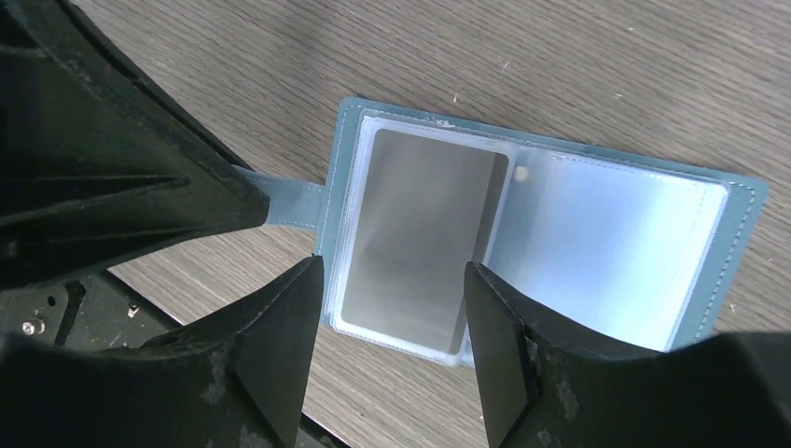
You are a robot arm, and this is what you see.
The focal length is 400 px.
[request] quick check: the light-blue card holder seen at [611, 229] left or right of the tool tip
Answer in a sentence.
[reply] The answer is right.
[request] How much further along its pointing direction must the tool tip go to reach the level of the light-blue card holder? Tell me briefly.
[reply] Close to 0.6 in.
